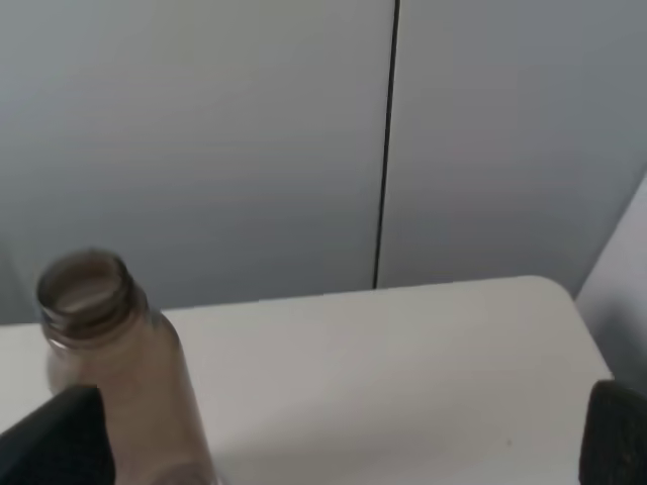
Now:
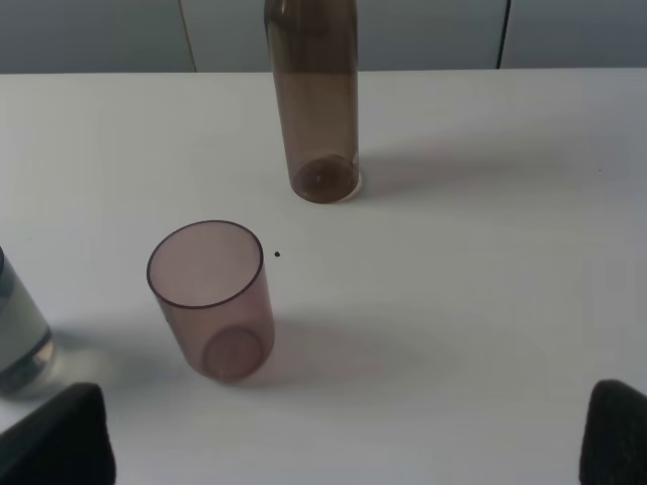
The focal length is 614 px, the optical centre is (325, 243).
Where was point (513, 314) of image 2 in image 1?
out of view
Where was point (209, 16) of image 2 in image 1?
[46, 229]
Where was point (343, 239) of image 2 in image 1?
out of view
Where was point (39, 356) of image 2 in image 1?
out of view
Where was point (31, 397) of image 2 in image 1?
out of view
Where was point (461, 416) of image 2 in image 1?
out of view
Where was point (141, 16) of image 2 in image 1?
out of view
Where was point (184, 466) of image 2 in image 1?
out of view
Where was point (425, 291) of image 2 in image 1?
out of view
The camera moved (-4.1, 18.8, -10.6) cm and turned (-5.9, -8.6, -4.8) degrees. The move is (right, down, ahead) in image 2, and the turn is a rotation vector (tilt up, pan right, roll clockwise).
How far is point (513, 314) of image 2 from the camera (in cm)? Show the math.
In image 1: out of view, so can't triangulate
Depth by eye: about 44.0 cm
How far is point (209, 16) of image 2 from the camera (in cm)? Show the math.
In image 1: (46, 229)
Lens distortion: small
Corrected for the turn = (46, 229) rotated by (5.9, 8.6, 4.8) degrees = (153, 149)
Disparity in y = 149 - 16 = 133 px
Pixels from centre = 149 - 243 = -94 px
Depth = (focal length * move down - pixels from centre * move ahead) / disparity = (614 * 18.8 - (-94) * (-10.6)) / 133 = (11543.2 - 996.4) / 133 = 10546.8 / 133 = 79.3 cm
